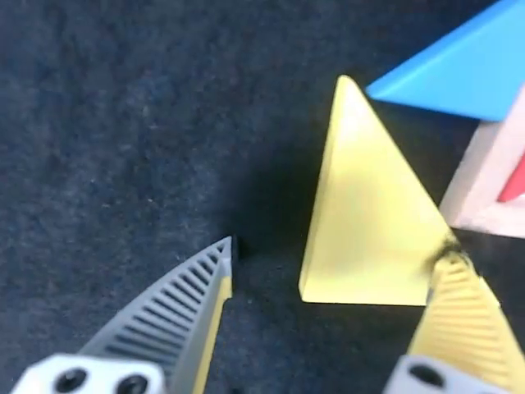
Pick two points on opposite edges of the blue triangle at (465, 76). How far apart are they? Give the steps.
Actual span ≈ 2.5 cm
Edges: (441, 39), (494, 120)
Apparent span = sqrt((494 - 441)^2 + (120 - 39)^2) = 97 px
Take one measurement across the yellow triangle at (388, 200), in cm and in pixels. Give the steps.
Actual span ≈ 3.7 cm
Edges: (318, 187), (437, 210)
Apparent span = sqrt((437 - 318)^2 + (210 - 187)^2) = 121 px
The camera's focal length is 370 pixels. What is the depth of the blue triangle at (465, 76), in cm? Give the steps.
Depth = focal length * actual span / apparent span = 370 * 2.5 / 97 = 9.5 cm
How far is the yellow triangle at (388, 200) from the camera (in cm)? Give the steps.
Depth = focal length * actual span / apparent span = 370 * 3.7 / 121 = 11.3 cm
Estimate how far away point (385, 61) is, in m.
0.09
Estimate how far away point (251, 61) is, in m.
0.09
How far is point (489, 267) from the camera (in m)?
0.13
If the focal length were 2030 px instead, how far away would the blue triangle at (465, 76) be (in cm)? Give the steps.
Depth = focal length * actual span / apparent span = 2030 * 2.5 / 97 = 52.3 cm
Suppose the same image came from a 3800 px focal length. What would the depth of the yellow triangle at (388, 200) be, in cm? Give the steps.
Depth = focal length * actual span / apparent span = 3800 * 3.7 / 121 = 116.2 cm
